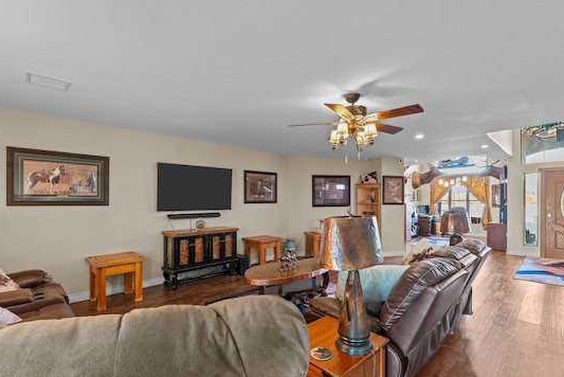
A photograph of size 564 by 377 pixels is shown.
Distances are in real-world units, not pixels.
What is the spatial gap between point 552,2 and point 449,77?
89cm

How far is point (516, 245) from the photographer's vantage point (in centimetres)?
673

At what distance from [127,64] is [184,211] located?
9.72 ft

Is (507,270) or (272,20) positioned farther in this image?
(507,270)

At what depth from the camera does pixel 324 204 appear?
683 centimetres

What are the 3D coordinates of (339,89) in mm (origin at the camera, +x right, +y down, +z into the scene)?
(520, -898, 2641)

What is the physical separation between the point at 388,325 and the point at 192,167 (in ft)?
13.0

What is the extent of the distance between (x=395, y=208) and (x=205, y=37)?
6.16 meters

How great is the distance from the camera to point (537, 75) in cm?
236

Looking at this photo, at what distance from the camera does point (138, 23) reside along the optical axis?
5.65ft

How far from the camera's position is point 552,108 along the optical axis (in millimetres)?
3094

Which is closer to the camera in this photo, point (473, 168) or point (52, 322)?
point (52, 322)

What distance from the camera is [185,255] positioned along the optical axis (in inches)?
173

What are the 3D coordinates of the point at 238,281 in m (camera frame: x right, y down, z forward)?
(-0.72, 1.54, 4.68)

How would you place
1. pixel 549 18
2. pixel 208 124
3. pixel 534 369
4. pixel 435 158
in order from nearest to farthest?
1. pixel 549 18
2. pixel 534 369
3. pixel 208 124
4. pixel 435 158

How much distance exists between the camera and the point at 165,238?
14.9 feet

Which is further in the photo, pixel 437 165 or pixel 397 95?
pixel 437 165

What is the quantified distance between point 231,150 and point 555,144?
278 inches

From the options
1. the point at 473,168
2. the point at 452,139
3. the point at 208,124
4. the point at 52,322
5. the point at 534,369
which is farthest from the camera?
the point at 473,168

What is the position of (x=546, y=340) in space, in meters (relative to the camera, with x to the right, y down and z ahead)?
(2.55, 1.47, 2.69)

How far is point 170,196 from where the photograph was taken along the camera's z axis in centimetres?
463

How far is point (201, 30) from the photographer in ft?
5.85

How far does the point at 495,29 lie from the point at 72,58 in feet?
9.29
